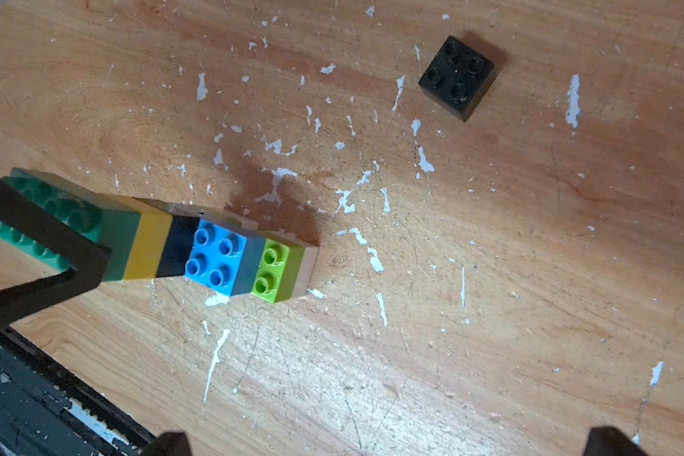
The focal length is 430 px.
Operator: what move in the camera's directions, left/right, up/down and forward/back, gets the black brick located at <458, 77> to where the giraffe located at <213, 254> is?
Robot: Left by 135 mm, down by 92 mm, back by 8 mm.
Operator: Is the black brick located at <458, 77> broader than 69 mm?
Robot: No.
